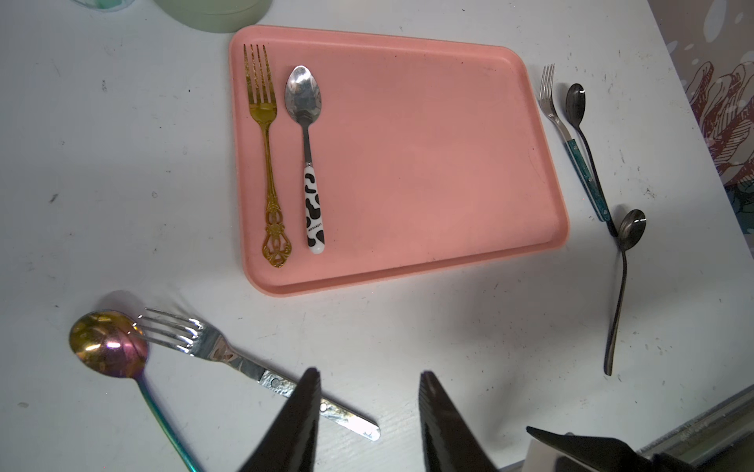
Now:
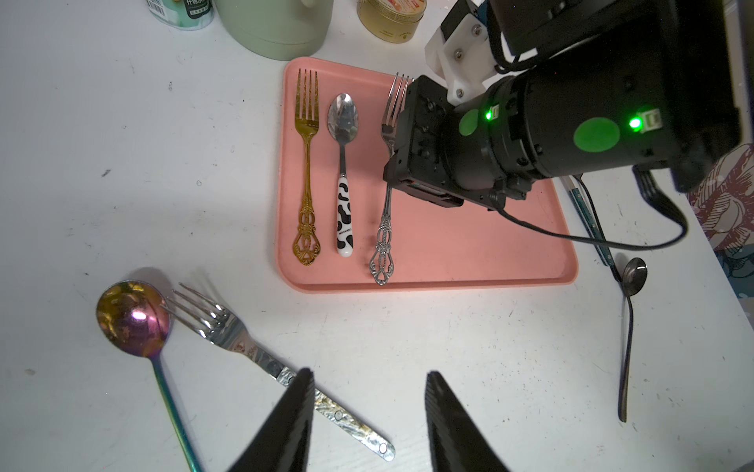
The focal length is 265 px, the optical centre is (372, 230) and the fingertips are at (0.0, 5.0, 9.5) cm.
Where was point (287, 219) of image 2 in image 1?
[252, 221]
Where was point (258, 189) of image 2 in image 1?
[218, 192]
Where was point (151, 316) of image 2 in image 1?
[126, 343]
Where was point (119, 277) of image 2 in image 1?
[90, 305]
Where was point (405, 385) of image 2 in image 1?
[388, 369]
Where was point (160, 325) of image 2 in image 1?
[137, 350]
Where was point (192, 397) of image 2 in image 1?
[181, 407]
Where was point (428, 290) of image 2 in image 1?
[407, 276]
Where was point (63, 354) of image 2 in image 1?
[50, 385]
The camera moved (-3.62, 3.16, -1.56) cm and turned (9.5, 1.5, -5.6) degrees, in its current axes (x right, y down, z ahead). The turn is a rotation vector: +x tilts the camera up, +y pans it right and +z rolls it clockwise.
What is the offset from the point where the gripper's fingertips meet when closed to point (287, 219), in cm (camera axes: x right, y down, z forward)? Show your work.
In image 1: (252, 221)
Lens distortion: small
With the camera's turn undone = (252, 221) rotated by (-9.5, -1.5, 5.6) degrees = (242, 253)
Shift in x = 242 − 287 = -45 px
Pixels from centre = 242 − 372 = -130 px
Depth = (focal length × move right − pixels from centre × move ahead) ÷ shift = (265 × (-3.62) − (-130) × (-1.56)) ÷ (-45) = (-959.3 − 202.8) ÷ (-45) = -1162.1 ÷ (-45) = 25.8 cm
Right of the camera = (x − centre x) × depth ÷ focal length = (287 − 372) × 25.8 ÷ 265 = -8.3 cm
Down from the camera = (y − centre y) × depth ÷ focal length = (219 − 230) × 25.8 ÷ 265 = -1.1 cm
Offset = (right, down, depth) − fingertips = (-8.3, -1.1, 25.8) − (0.0, 5.0, 9.5) = (-8.3, -6.1, 16.3) cm
Between the fingers? no
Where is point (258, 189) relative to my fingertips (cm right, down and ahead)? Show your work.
In image 1: (218, 192)
Lens distortion: small
With the camera's turn undone = (218, 192) rotated by (-9.5, -1.5, 5.6) degrees = (213, 221)
Shift in x = 213 − 258 = -45 px
Pixels from centre = 213 − 372 = -159 px
Depth = (focal length × move right − pixels from centre × move ahead) ÷ shift = (265 × (-3.62) − (-159) × (-1.56)) ÷ (-45) = (-959.3 − 248.04) ÷ (-45) = -1207.34 ÷ (-45) = 26.8 cm
Right of the camera ≈ -11.6 cm
Down from the camera ≈ -3.9 cm
Offset = (right, down, depth) − fingertips = (-11.6, -3.9, 26.8) − (0.0, 5.0, 9.5) = (-11.6, -8.9, 17.3) cm
Between the fingers? no
